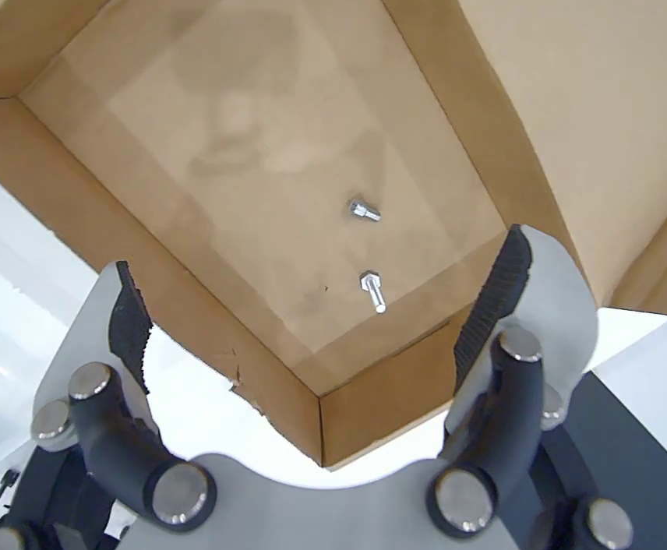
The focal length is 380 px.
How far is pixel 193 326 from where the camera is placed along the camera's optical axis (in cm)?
23.4

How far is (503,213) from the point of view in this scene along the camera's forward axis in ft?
0.839

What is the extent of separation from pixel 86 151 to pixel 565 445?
0.270 meters

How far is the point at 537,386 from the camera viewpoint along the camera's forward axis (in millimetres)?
76

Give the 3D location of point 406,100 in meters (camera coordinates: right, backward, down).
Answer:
(0.044, -0.223, -0.108)

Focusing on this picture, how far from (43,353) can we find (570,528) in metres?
0.351

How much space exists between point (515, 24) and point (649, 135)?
13.1cm

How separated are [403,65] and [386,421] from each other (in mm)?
237

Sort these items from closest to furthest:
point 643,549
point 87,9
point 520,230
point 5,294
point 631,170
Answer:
1. point 520,230
2. point 87,9
3. point 631,170
4. point 5,294
5. point 643,549

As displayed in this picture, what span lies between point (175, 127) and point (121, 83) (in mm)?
38

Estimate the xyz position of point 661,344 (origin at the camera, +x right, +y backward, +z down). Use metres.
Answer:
(1.259, -1.403, 0.274)

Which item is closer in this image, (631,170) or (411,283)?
(631,170)

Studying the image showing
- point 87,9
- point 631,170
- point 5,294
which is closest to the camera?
point 87,9

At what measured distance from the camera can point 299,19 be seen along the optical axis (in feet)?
0.647

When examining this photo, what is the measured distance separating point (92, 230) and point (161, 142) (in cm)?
6.6

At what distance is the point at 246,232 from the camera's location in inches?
10.02

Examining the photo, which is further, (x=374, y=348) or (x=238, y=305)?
(x=374, y=348)

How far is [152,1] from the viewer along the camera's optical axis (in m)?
0.186

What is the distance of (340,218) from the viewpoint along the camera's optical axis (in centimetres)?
25.6

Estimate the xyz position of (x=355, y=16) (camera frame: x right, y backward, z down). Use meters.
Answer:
(0.012, -0.199, -0.148)

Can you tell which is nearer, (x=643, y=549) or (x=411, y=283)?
(x=411, y=283)

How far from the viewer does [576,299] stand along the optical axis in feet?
0.303

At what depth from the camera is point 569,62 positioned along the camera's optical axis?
0.176 meters
